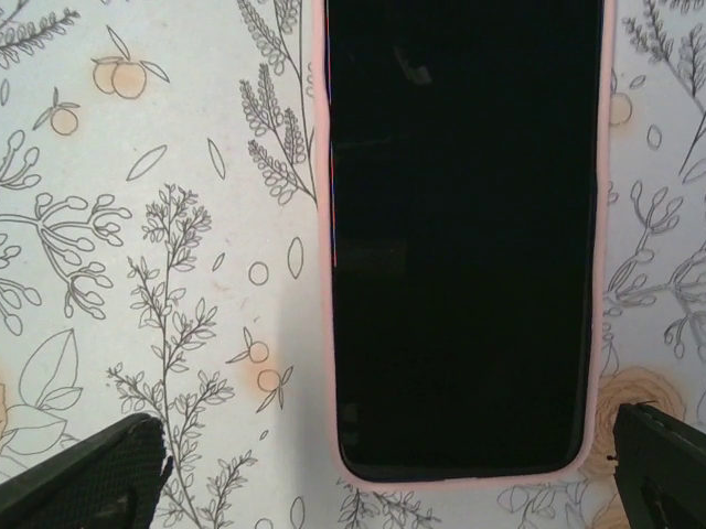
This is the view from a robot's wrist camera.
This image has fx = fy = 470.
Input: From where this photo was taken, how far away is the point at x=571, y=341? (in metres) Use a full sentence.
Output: Measured from the camera, the point at x=571, y=341 is 0.135 meters away.
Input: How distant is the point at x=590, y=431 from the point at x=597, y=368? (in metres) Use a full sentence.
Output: A string stretched from the point at x=597, y=368 to the point at x=590, y=431 would measure 0.020 meters.
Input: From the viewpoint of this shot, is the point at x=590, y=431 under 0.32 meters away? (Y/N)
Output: Y
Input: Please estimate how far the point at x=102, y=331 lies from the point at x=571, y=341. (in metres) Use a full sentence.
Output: In the real scene, the point at x=102, y=331 and the point at x=571, y=341 are separated by 0.135 meters, point to point.
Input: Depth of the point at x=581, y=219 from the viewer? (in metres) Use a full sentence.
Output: The camera is separated from the point at x=581, y=219 by 0.123 meters.
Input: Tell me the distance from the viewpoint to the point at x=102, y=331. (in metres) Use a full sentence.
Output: Along the camera's viewing axis, the point at x=102, y=331 is 0.137 meters out.
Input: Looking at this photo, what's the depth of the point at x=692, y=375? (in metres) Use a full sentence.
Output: The image puts the point at x=692, y=375 at a depth of 0.139 meters.
